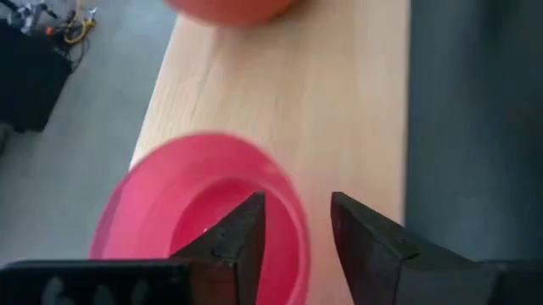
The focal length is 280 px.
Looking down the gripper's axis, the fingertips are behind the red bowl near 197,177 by 55mm.
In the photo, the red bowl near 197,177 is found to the left of the gripper.
